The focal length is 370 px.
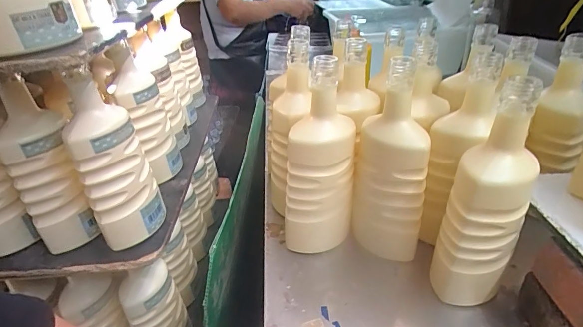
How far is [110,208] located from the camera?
461 mm

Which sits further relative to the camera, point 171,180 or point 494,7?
point 494,7

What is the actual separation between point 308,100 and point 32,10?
303mm

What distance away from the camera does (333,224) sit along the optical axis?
483 millimetres

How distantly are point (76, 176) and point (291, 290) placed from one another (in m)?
0.306

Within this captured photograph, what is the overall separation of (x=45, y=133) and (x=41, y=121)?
0.014 meters

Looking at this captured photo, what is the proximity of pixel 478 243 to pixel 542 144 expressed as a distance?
0.208 meters

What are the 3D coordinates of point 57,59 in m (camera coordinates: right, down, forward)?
(-0.214, -0.095, 0.336)

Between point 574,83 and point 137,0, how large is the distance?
0.617 metres

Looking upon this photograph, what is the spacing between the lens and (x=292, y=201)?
0.463 m

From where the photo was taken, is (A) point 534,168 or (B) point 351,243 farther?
(B) point 351,243

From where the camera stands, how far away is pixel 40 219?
18.24 inches

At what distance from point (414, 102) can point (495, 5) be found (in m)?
0.818

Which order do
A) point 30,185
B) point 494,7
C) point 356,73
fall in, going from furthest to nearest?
point 494,7
point 356,73
point 30,185

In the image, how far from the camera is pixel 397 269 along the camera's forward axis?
48.5 cm

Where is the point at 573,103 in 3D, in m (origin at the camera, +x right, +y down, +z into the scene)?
(0.384, -0.082, 0.501)

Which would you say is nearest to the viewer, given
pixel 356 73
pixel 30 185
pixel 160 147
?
pixel 30 185

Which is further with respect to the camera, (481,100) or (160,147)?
(160,147)

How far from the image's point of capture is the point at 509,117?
1.109 feet

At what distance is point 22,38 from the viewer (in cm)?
34.6

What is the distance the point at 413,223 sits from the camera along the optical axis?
454 millimetres

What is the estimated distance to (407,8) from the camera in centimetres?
88.8

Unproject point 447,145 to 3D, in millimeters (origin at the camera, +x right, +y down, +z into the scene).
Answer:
(182, -21, 429)
